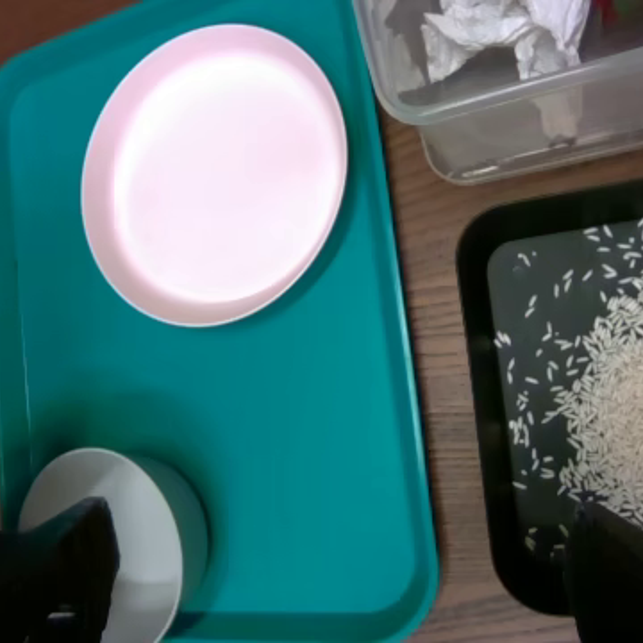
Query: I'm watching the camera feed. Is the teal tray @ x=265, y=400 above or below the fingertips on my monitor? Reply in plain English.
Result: In the image, the teal tray @ x=265, y=400 is above the fingertips.
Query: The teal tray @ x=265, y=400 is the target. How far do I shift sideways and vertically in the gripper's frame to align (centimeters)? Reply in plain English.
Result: The in-plane displacement from the gripper axis to the teal tray @ x=265, y=400 amounts to 4.5 cm to the left and 12.0 cm down.
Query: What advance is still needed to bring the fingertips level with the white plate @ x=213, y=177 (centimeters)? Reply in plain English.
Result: To be level with the white plate @ x=213, y=177, the gripper must still advance 30.1 cm.
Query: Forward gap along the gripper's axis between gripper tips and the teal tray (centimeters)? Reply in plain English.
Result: The approach-axis offset between the TCP and the teal tray is 22.7 cm.
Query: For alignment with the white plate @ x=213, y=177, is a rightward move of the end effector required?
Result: No.
